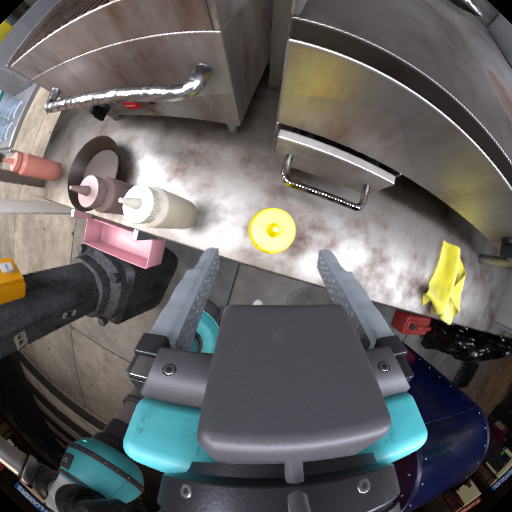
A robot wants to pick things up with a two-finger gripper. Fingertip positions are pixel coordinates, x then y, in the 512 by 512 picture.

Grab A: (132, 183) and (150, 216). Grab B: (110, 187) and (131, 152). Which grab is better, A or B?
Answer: A

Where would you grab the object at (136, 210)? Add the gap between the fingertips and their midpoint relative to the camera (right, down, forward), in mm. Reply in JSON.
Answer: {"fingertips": [[123, 218], [146, 183]], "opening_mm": 52, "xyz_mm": [-146, -65, 214]}

